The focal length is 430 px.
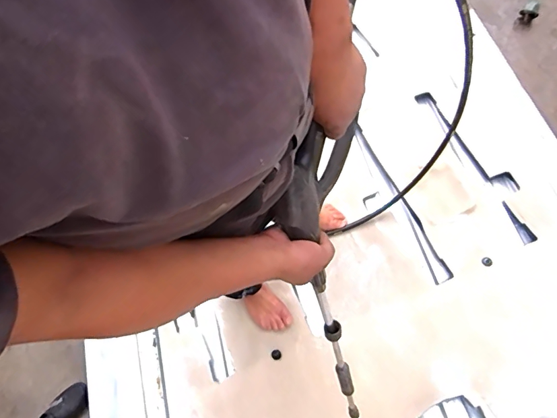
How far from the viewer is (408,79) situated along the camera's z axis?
1.821 metres

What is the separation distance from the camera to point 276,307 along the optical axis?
1.333 m

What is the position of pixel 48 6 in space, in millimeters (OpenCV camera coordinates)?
(-83, -73, 154)

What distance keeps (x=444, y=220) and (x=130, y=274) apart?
4.224ft

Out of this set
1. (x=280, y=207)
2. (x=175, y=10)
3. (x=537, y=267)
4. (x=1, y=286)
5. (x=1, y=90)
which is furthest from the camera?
(x=537, y=267)

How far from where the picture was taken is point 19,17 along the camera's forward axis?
14.7 centimetres

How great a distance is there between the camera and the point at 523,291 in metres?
1.334

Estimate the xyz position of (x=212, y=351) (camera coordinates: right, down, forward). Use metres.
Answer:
(-0.207, 0.447, 1.324)

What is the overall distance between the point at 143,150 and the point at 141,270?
192 mm

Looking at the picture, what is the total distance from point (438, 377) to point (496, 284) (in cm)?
35.8

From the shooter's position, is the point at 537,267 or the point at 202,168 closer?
the point at 202,168

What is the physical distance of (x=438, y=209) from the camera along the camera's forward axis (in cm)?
147.6

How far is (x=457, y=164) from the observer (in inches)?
60.94

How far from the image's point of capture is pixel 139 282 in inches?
14.79

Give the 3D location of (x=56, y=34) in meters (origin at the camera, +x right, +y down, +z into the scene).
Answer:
(-0.083, -0.065, 0.159)

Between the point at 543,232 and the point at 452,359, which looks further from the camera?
the point at 543,232

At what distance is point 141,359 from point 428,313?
3.017ft

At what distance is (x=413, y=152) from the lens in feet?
5.242

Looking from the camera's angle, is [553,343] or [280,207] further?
[553,343]

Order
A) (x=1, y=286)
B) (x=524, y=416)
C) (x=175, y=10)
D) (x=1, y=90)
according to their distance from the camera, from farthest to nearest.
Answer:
1. (x=524, y=416)
2. (x=1, y=286)
3. (x=175, y=10)
4. (x=1, y=90)

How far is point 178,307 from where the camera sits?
1.313 feet

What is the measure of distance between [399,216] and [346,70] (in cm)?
109.0

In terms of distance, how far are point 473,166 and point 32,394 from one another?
1.923m
